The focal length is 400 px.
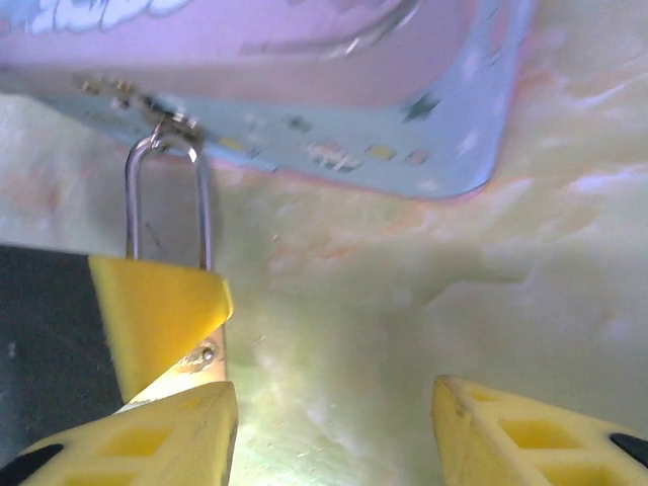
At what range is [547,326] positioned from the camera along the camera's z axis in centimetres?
9.8

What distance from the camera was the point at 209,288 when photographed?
114 millimetres

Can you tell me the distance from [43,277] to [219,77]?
5.8 cm

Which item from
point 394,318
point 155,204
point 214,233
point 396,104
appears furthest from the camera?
point 155,204

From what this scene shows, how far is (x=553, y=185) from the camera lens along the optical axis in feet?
0.344

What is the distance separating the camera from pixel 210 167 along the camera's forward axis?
0.170 m

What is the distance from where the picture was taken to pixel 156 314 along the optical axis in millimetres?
97

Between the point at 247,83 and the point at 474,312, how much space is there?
0.081 meters

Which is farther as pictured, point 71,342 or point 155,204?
point 155,204

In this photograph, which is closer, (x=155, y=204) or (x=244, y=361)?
(x=244, y=361)

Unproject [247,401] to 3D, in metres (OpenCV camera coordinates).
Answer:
(-0.027, 0.054, 0.133)

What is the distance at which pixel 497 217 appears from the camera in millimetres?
110

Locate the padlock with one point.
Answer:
(191,358)

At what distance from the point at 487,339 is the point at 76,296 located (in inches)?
3.95

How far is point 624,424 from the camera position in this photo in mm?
87

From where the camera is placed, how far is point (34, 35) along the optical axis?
0.342 feet

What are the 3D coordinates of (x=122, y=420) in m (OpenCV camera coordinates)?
(-0.038, 0.033, 0.072)

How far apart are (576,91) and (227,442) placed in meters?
0.127
